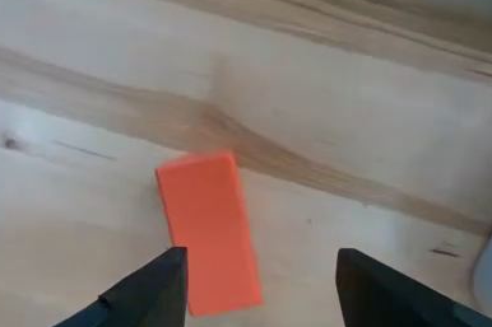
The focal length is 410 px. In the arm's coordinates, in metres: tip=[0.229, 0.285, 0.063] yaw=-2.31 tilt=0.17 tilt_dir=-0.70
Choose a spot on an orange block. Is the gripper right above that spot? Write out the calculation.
Orange block: at (199, 182)
Going straight down, the gripper lands at: (257, 210)
Error right in the image ≈ -0.023 m
Error up in the image ≈ 0.017 m
Image right, in the arm's axes = (cos(yaw), sin(yaw)) = (cos(-2.31), sin(-2.31)) = (-0.674, -0.739)
Image up, in the arm's axes = (-sin(yaw), cos(yaw)) = (0.739, -0.674)
Move = error right * image right + error up * image up = -0.023 * (-0.674, -0.739) + 0.017 * (0.739, -0.674) = (0.028, 0.006) m
Target = tip + move = (0.229, 0.285) + (0.028, 0.006) = (0.257, 0.291) m
Length of the move = sqrt(0.028^2 + 0.006^2) = 0.029 m
Lined up (within 0.02 m)? 0.029 >= 0.02, so no
